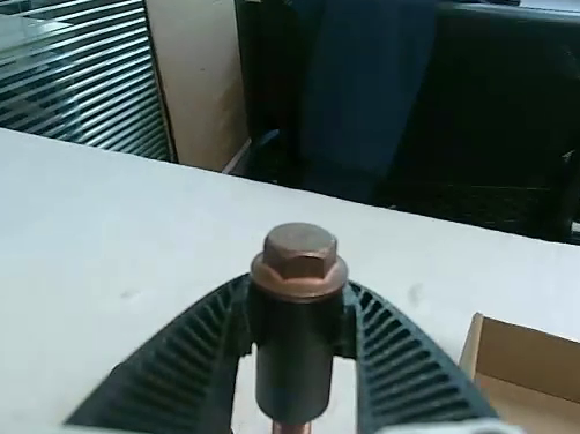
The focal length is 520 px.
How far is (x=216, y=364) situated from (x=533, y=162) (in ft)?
2.642

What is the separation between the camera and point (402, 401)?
0.284 feet

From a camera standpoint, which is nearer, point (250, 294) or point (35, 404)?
point (250, 294)

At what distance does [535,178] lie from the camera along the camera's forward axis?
0.809 m

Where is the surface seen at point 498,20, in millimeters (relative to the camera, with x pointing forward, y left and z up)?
(671, -275, 260)

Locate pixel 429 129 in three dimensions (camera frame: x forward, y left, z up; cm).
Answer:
(77.1, -20.9, 13.1)

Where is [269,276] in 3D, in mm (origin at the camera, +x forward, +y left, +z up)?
(117, 4, -13)

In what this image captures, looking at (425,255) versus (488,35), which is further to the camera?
(488,35)

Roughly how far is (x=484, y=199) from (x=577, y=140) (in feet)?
0.530

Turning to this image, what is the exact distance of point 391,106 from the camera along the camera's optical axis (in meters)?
0.725

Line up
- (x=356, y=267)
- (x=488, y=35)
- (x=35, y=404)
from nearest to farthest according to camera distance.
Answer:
(x=35, y=404), (x=356, y=267), (x=488, y=35)

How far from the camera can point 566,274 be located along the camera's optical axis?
0.459m

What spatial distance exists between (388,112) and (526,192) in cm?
28.0

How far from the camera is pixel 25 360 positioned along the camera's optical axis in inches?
14.66

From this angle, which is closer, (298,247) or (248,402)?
(298,247)

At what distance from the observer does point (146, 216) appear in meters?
0.542

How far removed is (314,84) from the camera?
74.8 centimetres

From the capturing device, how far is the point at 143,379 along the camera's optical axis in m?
0.093

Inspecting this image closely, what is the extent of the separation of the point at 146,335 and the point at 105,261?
0.369 feet

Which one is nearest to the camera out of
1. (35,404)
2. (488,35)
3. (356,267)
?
(35,404)

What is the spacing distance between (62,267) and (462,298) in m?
0.342

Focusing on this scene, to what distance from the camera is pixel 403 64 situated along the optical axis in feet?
2.283
